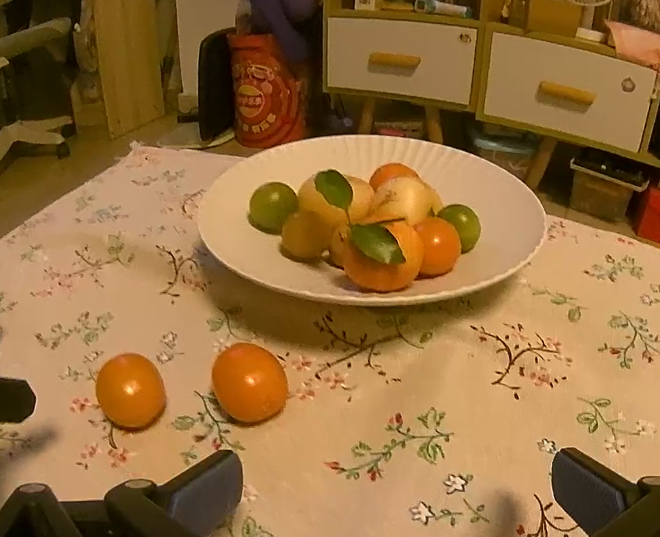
### Estimate depth: the white plate seen at (493, 238).
282 millimeters.

### What's the depth to point (65, 215)?
384 millimeters.

### Looking at this photo, what's the depth of point (85, 236)?
339 millimeters.

### Work out which of point (18, 119) and point (164, 455) is closer to the camera.
Point (164, 455).

### What depth would a depth sensor at the camera report for point (218, 364)?
212 millimeters.

### Which is closer to where the photo was taken from, point (205, 18) or point (125, 213)?
Point (125, 213).

### Checking: how far is point (164, 455) from the white plate seen at (493, 238)?
218 millimeters.

